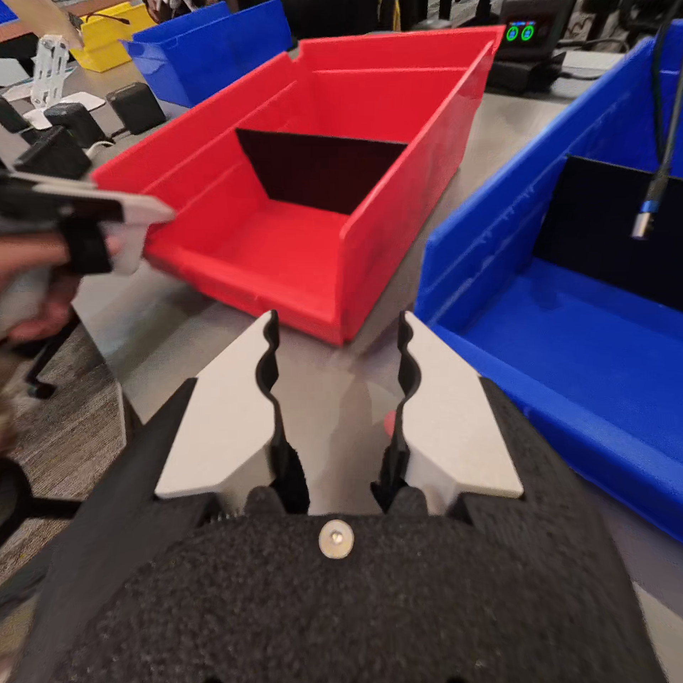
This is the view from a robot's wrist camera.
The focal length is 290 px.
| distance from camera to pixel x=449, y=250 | 13.2cm. |
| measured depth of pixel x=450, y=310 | 17.0cm. |
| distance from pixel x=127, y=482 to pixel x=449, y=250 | 13.9cm. |
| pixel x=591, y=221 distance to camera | 19.1cm. |
